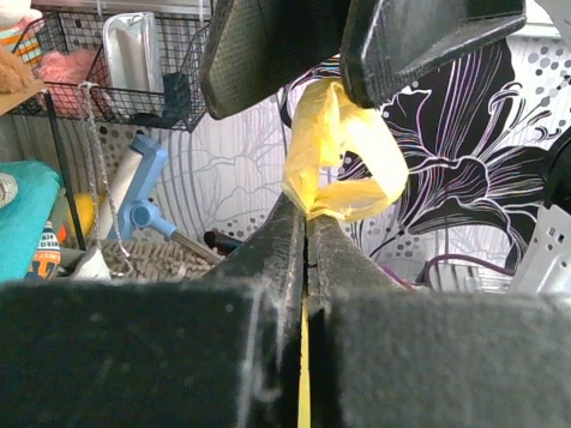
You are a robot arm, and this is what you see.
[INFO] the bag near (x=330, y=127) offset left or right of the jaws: Right: 0.007 m.
